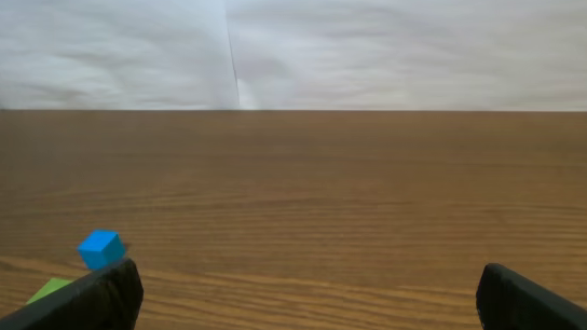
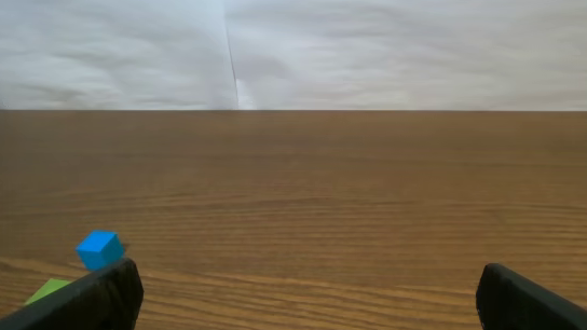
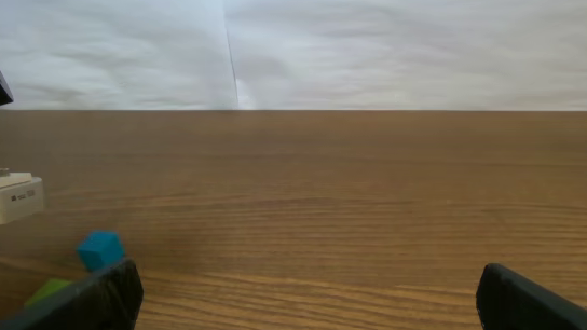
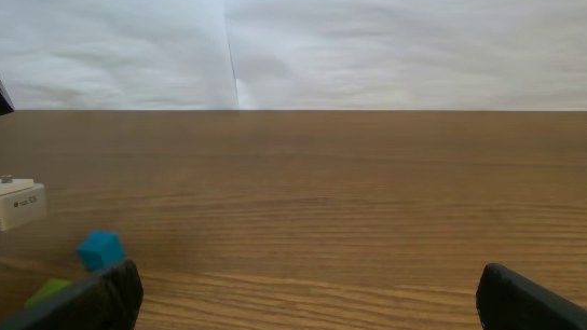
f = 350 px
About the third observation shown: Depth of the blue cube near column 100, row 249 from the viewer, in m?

0.34

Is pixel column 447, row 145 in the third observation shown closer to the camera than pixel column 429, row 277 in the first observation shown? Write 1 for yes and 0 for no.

0

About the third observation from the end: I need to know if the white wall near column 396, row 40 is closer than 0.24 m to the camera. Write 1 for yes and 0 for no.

0

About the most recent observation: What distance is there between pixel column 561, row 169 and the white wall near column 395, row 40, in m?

0.30

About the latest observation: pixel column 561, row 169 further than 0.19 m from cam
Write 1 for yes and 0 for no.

1

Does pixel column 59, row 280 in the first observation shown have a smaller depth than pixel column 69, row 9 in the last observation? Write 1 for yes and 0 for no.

1

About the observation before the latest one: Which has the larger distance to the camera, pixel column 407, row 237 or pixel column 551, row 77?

pixel column 551, row 77

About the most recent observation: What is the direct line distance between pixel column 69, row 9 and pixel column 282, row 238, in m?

0.57

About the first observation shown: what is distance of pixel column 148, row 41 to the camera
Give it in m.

0.63

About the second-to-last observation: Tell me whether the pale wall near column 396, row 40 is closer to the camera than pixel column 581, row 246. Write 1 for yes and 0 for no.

0

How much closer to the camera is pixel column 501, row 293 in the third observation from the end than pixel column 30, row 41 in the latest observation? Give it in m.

0.59

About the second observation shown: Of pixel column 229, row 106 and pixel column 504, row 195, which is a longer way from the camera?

pixel column 229, row 106

